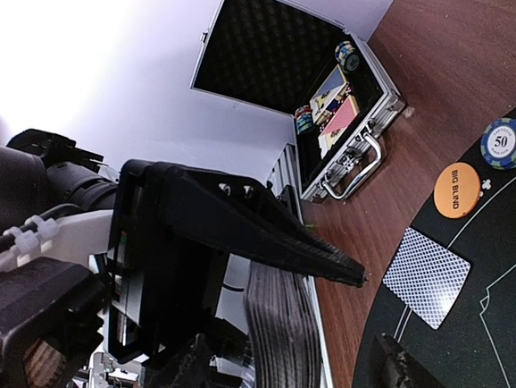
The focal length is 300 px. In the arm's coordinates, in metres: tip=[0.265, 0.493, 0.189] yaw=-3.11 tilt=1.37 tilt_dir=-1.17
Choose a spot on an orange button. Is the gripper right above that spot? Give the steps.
Orange button: at (457, 186)
Going straight down, the gripper lands at: (291, 353)
Offset right in the picture ~ 0.011 m
Offset up in the picture ~ 0.135 m
Picture right, in the arm's axes = (cos(yaw), sin(yaw)) = (cos(-3.11), sin(-3.11)) = (-1.000, -0.032)
Picture up, in the arm's axes = (-sin(yaw), cos(yaw)) = (0.032, -1.000)
Move = offset right * picture right + offset up * picture up = 0.011 * (-1.000, -0.032) + 0.135 * (0.032, -1.000) = (-0.007, -0.135) m
Goal = tip + move = (0.265, 0.493) + (-0.007, -0.135) = (0.258, 0.358) m
Length of the move = sqrt((-0.007)**2 + (-0.135)**2) = 0.135 m
Lined up (within 0.02 m)? 0.135 >= 0.02, so no
